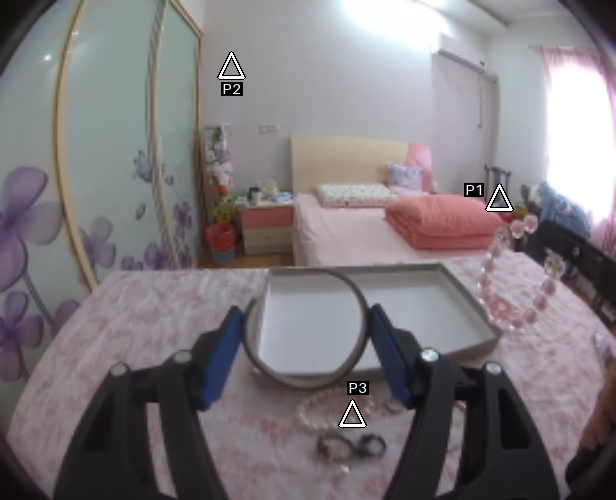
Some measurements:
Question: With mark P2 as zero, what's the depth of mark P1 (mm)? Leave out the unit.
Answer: 344

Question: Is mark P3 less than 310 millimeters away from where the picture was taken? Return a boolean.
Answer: True

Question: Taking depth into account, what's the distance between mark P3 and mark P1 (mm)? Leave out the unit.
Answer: 2907

